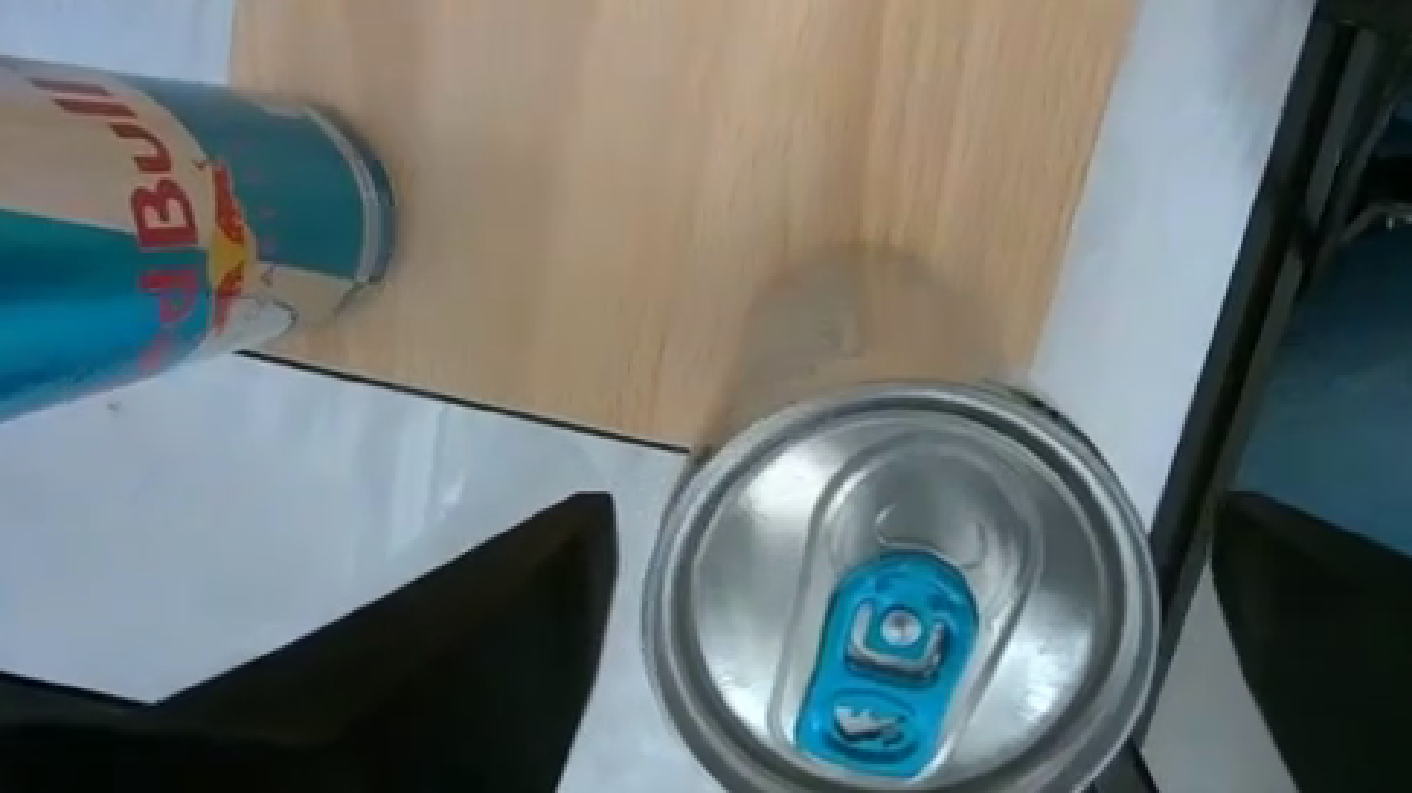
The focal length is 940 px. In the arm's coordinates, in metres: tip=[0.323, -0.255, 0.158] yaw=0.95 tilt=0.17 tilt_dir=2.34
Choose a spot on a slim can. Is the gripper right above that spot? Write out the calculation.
Slim can: pixel (135, 222)
Where the gripper would land: (905, 528)
Offset right in the image: about -0.107 m
Offset up in the image: about 0.035 m
Image right, in the arm's axes = (cos(yaw), sin(yaw)) = (cos(0.95), sin(0.95)) = (0.582, 0.813)
Image up, in the arm's axes = (-sin(yaw), cos(yaw)) = (-0.813, 0.582)
Move = offset right * image right + offset up * image up = -0.107 * (0.582, 0.813) + 0.035 * (-0.813, 0.582) = (-0.091, -0.067) m
New position = tip + move = (0.323, -0.255) + (-0.091, -0.067) = (0.232, -0.322) m
Length of the move = sqrt((-0.091)^2 + (-0.067)^2) = 0.113 m
Lined up (within 0.02 m)? 0.113 >= 0.02, so no
